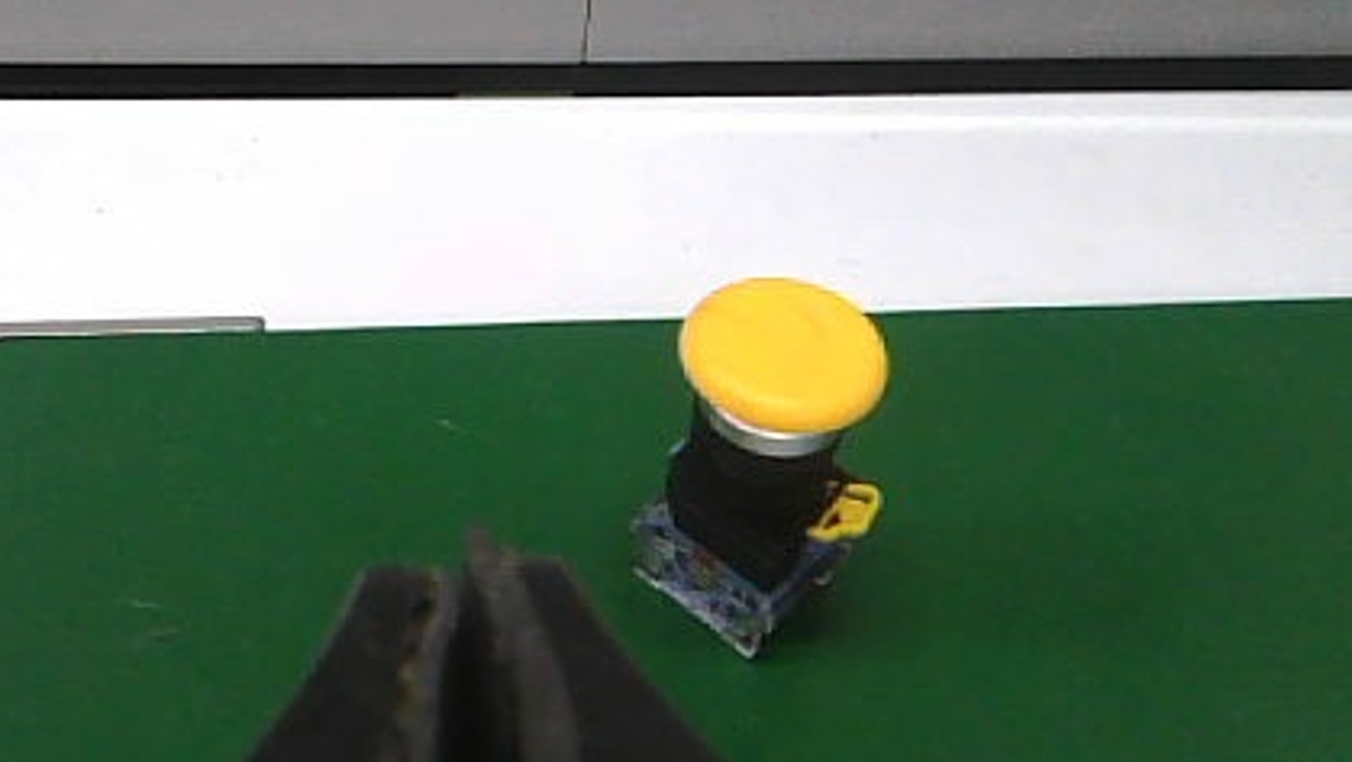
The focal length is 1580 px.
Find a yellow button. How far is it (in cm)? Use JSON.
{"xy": [776, 350], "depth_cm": 29.5}
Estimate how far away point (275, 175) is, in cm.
54.6
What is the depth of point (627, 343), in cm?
39.6
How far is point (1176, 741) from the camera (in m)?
0.320
